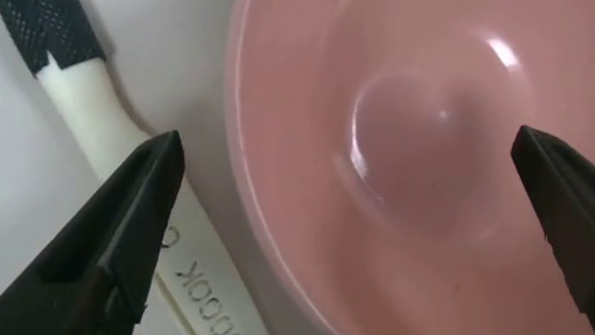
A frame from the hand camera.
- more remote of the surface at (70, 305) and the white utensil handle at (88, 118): The white utensil handle at (88, 118)
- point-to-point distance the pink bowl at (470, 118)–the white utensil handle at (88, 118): 13.5 cm
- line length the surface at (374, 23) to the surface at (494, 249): 8.8 cm
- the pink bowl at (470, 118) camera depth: 16.6 cm
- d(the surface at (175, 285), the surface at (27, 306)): 8.1 cm
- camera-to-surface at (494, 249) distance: 15.0 cm
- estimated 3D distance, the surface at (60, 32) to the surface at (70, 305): 10.8 cm
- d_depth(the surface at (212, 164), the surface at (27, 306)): 9.3 cm
